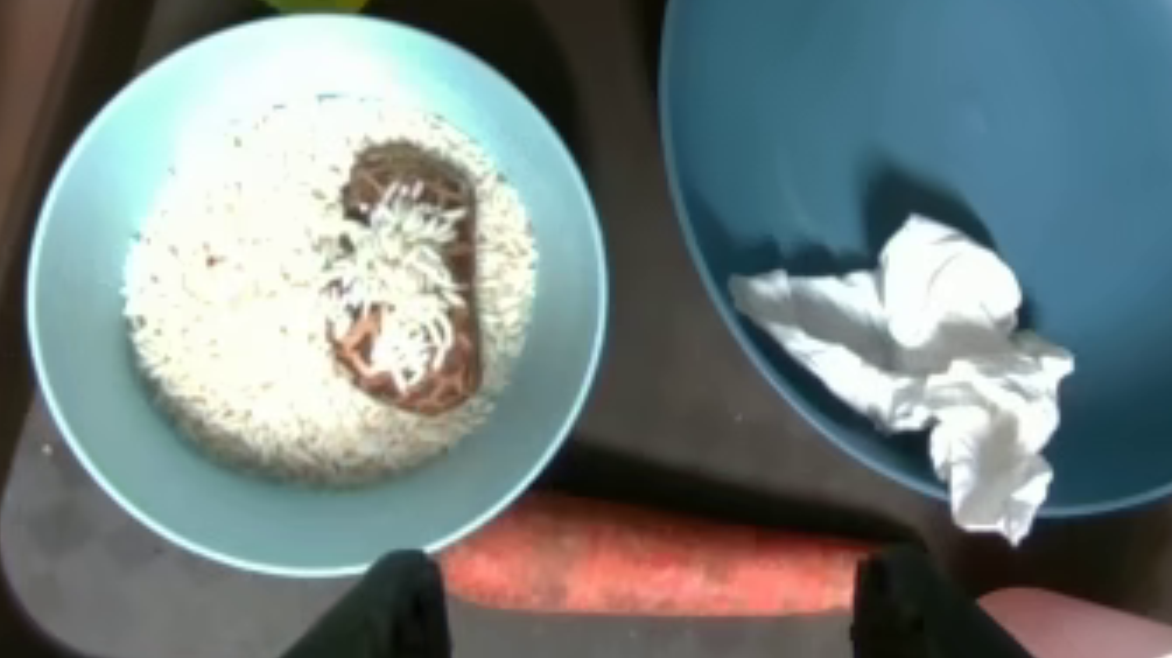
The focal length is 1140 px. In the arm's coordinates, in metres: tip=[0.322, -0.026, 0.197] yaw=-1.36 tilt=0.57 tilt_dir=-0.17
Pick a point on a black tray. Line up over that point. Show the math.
Black tray: at (103, 635)
Going straight down, the gripper lands at: (471, 395)
Offset right in the picture ≈ -0.086 m
Offset up in the picture ≈ -0.059 m
Picture right, in the arm's axes = (cos(yaw), sin(yaw)) = (cos(-1.36), sin(-1.36)) = (0.209, -0.978)
Picture up, in the arm's axes = (-sin(yaw), cos(yaw)) = (0.978, 0.209)
Move = offset right * picture right + offset up * picture up = -0.086 * (0.209, -0.978) + (-0.059) * (0.978, 0.209) = (-0.076, 0.072) m
New position = tip + move = (0.322, -0.026) + (-0.076, 0.072) = (0.246, 0.046) m
Length of the move = sqrt((-0.076)^2 + 0.072^2) = 0.105 m
Lined up before moving (within 0.02 m)? 0.105 >= 0.02, so no
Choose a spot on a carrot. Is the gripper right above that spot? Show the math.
Carrot: at (568, 554)
Going straight down, the gripper lands at: (471, 395)
Offset right in the picture ≈ 0.023 m
Offset up in the picture ≈ -0.038 m
Picture right, in the arm's axes = (cos(yaw), sin(yaw)) = (cos(-1.36), sin(-1.36)) = (0.209, -0.978)
Picture up, in the arm's axes = (-sin(yaw), cos(yaw)) = (0.978, 0.209)
Move = offset right * picture right + offset up * picture up = 0.023 * (0.209, -0.978) + (-0.038) * (0.978, 0.209) = (-0.032, -0.030) m
New position = tip + move = (0.322, -0.026) + (-0.032, -0.030) = (0.290, -0.056) m
Length of the move = sqrt((-0.032)^2 + (-0.030)^2) = 0.044 m
Lined up (within 0.02 m)? 0.044 >= 0.02, so no
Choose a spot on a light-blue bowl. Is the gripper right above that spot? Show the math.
Light-blue bowl: at (281, 530)
Going straight down, the gripper lands at: (471, 395)
Offset right in the picture ≈ -0.043 m
Offset up in the picture ≈ -0.028 m
Picture right, in the arm's axes = (cos(yaw), sin(yaw)) = (cos(-1.36), sin(-1.36)) = (0.209, -0.978)
Picture up, in the arm's axes = (-sin(yaw), cos(yaw)) = (0.978, 0.209)
Move = offset right * picture right + offset up * picture up = -0.043 * (0.209, -0.978) + (-0.028) * (0.978, 0.209) = (-0.036, 0.036) m
New position = tip + move = (0.322, -0.026) + (-0.036, 0.036) = (0.286, 0.010) m
Length of the move = sqrt((-0.036)^2 + 0.036^2) = 0.051 m
Lined up (within 0.02 m)? 0.051 >= 0.02, so no
